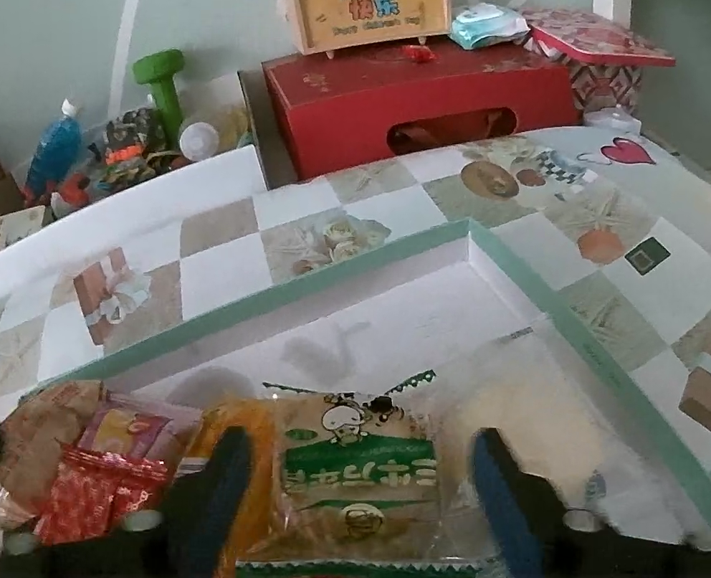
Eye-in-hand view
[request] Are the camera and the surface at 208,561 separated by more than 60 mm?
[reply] yes
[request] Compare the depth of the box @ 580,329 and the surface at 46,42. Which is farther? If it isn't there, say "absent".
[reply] surface at 46,42
